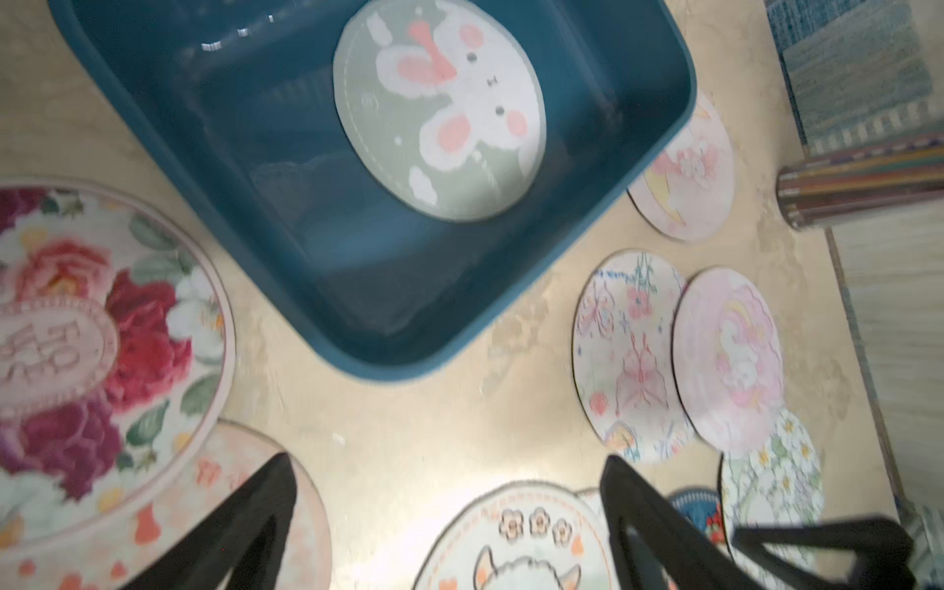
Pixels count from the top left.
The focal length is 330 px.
[request] Could you estimate how far the pink Rainbow Horse coaster at (729, 359) is from the camera? [centimeters] A rough figure will do.
[reply] 34 cm
[request] The alpaca coaster at (526, 537) — how far ahead of the fingertips along the approach axis? [centimeters] A rough figure will do.
[reply] 8 cm
[request] sideways offset the pink Rainbow Horse coaster at (729, 359) vs gripper
[centimeters] A rough figure will do.
[reply] right by 28 cm
